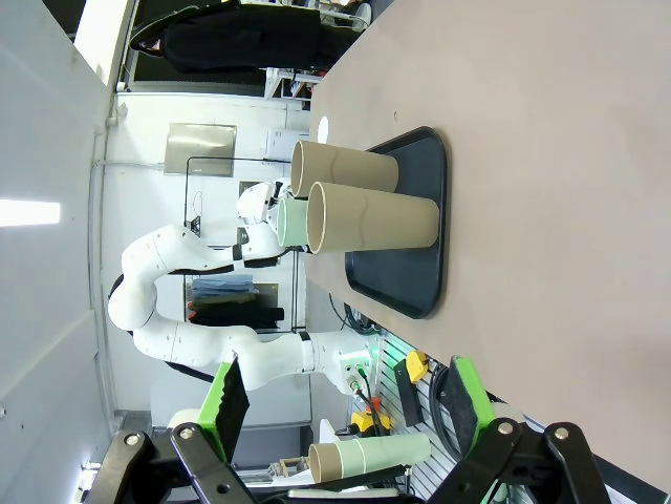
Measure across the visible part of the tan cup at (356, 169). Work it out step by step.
Real size ≈ 16.9 cm
Edge pixels: (291, 169), (397, 169)
Size in the image = 397 - 291 = 106 px
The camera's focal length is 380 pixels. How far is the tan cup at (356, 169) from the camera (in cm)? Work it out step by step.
Distance = focal length × real size / size in the image = 380 × 16.9 / 106 = 60.6 cm
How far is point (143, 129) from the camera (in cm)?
392.8
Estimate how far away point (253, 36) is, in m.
2.044
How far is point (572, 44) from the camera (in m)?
0.255
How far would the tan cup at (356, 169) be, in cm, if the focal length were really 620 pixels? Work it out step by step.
Distance = focal length × real size / size in the image = 620 × 16.9 / 106 = 98.8 cm
